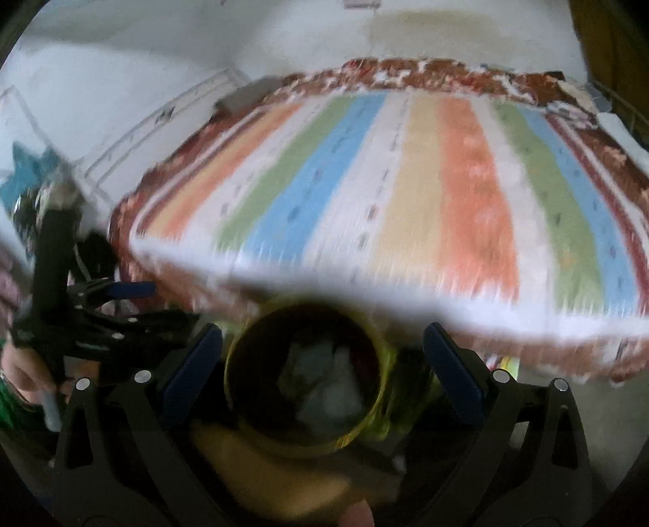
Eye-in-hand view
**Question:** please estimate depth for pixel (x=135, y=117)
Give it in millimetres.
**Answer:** 823

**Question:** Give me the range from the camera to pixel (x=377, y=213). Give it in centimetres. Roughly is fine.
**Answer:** 38

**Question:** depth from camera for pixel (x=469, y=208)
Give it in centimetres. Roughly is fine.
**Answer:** 35

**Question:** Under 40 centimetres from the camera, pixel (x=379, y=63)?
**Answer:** no

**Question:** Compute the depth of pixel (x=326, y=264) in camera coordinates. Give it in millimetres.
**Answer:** 369

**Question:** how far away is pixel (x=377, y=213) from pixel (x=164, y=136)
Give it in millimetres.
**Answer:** 1182

